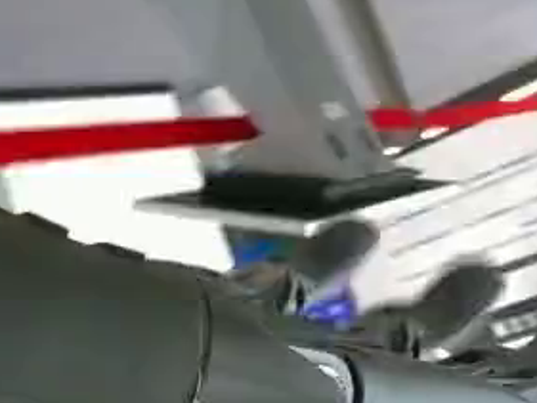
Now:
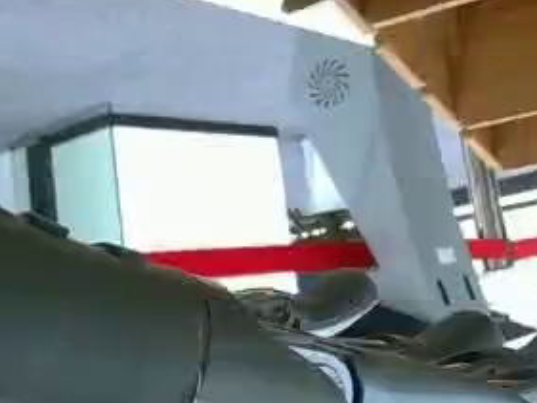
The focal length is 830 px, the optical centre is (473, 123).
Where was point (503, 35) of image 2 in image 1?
out of view
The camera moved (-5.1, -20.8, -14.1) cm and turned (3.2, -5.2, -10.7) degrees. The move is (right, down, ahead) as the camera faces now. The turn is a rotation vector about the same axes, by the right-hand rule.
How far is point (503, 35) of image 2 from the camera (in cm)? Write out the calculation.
In image 1: out of view, so can't triangulate
Estimated depth ~ 24.4 cm
